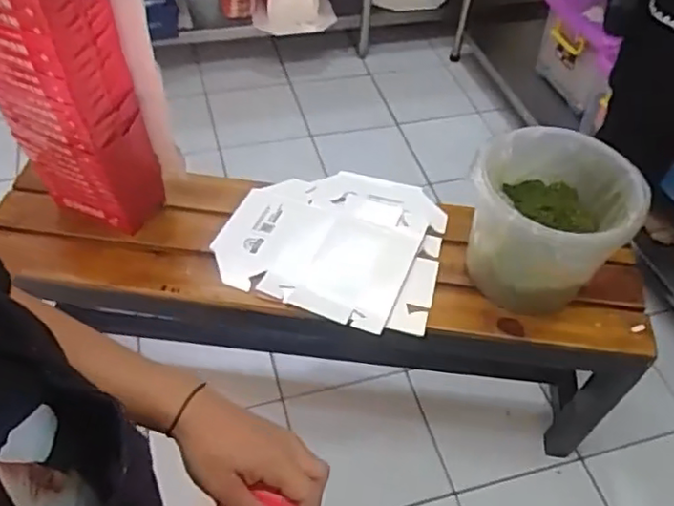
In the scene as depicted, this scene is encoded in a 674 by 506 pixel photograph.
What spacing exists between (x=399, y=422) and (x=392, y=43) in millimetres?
1450

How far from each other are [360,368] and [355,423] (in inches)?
4.91

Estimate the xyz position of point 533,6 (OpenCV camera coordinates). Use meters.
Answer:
(0.730, -0.919, 2.325)

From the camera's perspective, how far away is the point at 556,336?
40.95 inches

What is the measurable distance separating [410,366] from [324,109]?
1035mm

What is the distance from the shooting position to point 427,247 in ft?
3.738

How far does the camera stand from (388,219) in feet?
3.858

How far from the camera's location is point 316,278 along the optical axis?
1070mm

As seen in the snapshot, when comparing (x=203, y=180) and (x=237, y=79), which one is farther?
(x=237, y=79)

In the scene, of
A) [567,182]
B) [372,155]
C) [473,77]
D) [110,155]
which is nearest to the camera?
[110,155]

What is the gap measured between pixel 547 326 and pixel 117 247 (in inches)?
29.51

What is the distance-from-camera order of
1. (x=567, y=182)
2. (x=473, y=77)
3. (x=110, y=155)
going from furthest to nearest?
(x=473, y=77) > (x=567, y=182) > (x=110, y=155)

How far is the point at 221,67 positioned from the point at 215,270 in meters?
1.301

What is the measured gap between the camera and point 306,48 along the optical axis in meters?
2.210

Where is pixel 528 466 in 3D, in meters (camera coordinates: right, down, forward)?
(0.417, 0.465, 1.359)

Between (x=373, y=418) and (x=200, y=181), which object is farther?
(x=373, y=418)

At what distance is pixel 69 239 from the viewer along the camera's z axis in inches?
43.51

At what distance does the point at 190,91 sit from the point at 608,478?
1661 millimetres

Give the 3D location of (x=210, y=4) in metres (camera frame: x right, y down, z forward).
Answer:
(-0.410, -0.807, 2.025)

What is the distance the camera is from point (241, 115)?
80.24 inches

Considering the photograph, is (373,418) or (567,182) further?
(373,418)

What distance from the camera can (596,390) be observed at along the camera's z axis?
1.285 metres

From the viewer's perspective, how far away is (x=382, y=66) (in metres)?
2.217
